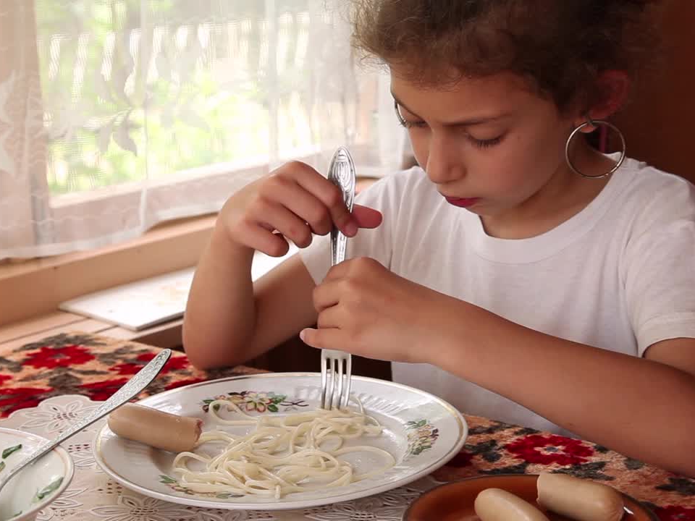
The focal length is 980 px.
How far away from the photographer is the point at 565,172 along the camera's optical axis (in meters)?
1.21

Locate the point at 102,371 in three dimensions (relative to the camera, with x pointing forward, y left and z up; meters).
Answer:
(1.17, 0.30, -0.13)

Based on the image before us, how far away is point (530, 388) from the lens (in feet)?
2.97

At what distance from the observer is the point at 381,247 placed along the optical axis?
1.37m

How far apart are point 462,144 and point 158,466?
1.47ft

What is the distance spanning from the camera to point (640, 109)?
123 inches

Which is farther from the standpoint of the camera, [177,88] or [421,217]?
[177,88]

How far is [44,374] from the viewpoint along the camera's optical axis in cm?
117

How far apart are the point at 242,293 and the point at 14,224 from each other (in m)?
0.49

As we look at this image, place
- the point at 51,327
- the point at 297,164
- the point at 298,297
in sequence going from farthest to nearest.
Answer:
the point at 51,327
the point at 298,297
the point at 297,164

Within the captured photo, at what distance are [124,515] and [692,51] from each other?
2653 millimetres

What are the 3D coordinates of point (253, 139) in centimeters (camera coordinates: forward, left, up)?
(189, 18, 24)

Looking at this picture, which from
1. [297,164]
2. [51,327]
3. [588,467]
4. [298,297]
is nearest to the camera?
[588,467]

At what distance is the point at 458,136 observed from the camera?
102 cm

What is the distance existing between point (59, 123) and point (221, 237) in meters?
0.47

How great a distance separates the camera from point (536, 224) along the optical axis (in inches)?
48.7

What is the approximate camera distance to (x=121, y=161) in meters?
1.63

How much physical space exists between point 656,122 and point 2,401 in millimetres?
2513

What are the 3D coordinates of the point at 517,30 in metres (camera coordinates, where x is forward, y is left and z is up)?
(1.02, -0.18, 0.24)

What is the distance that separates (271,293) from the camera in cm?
129

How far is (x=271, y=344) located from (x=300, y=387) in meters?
0.24

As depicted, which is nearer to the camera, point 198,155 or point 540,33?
point 540,33

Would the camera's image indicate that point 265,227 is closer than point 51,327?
Yes
